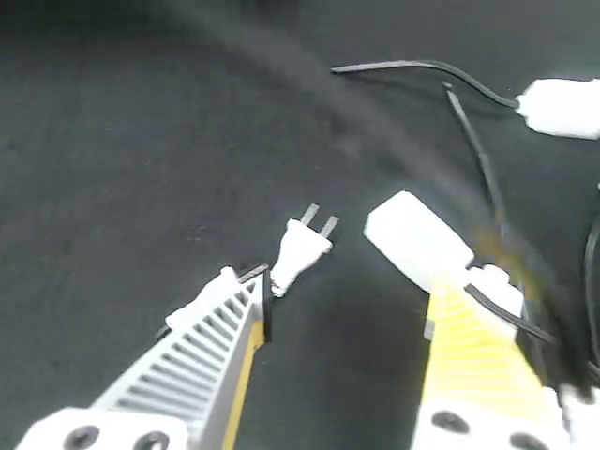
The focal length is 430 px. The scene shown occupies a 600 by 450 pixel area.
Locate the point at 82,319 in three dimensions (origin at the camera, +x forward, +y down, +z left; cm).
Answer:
(20.9, 4.8, 10.1)

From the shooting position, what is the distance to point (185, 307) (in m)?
0.213

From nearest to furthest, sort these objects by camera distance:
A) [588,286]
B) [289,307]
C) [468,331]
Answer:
1. [468,331]
2. [289,307]
3. [588,286]

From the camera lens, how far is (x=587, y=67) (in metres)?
0.308

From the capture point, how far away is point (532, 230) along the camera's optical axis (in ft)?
0.831

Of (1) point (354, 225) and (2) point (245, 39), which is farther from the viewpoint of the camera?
(2) point (245, 39)

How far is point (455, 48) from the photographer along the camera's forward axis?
301 millimetres

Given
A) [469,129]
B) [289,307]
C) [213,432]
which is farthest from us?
[469,129]

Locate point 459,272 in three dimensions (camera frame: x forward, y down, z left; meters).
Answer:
(0.216, 0.026, -0.086)

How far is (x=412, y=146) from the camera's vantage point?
10.54 inches

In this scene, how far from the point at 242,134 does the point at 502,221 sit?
0.164 m

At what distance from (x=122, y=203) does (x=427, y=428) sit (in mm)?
204

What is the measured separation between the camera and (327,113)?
270 millimetres

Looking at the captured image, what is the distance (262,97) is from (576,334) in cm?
22.5

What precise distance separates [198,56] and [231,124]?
5.5 centimetres

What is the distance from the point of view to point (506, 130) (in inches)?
10.99

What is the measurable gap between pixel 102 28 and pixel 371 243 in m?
0.219

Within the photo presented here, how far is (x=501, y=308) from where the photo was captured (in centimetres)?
20.7

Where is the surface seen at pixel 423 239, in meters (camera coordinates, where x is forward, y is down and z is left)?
(0.220, 0.010, -0.069)

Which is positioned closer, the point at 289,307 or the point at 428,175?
the point at 289,307

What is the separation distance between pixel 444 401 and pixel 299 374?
0.139 m

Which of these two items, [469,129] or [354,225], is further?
[469,129]

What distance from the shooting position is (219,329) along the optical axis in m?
0.104
